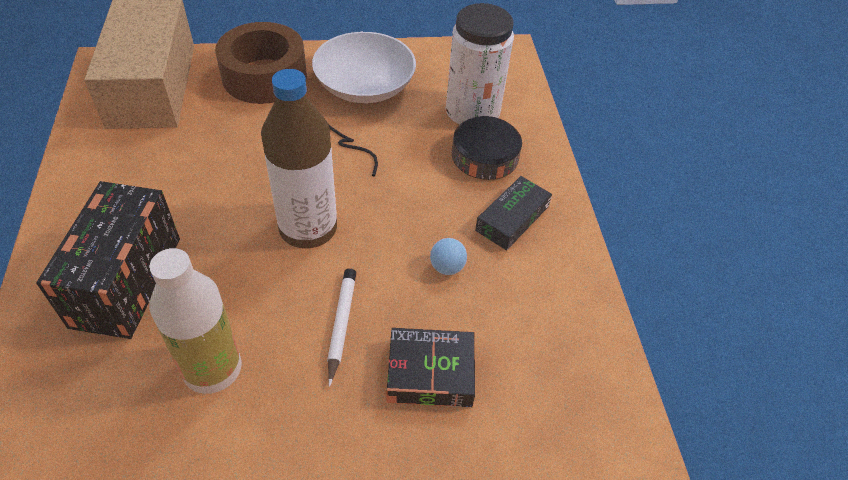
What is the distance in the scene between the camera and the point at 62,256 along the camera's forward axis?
63.5 centimetres

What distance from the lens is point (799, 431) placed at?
1.651 meters

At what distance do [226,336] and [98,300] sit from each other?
128 millimetres

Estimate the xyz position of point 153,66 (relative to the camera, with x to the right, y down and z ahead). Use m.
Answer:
(-0.326, -0.209, 0.820)

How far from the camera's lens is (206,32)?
2.534 metres

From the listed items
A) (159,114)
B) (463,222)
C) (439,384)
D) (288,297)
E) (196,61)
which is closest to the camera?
(439,384)

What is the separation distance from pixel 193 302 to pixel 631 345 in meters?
0.430

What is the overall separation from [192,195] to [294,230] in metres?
0.152

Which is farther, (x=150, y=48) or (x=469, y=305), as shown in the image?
(x=150, y=48)

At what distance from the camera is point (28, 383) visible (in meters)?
0.641

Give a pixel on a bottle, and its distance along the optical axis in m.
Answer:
(193, 323), 0.554 m

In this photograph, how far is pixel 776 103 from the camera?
7.985ft

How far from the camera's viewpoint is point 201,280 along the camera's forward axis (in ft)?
1.827

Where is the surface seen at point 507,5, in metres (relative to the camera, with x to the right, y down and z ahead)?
(0.336, -0.944, 2.742)

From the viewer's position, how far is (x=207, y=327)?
56.8 cm

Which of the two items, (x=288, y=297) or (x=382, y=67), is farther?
(x=382, y=67)

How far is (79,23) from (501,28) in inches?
89.97

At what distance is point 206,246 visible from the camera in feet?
2.467
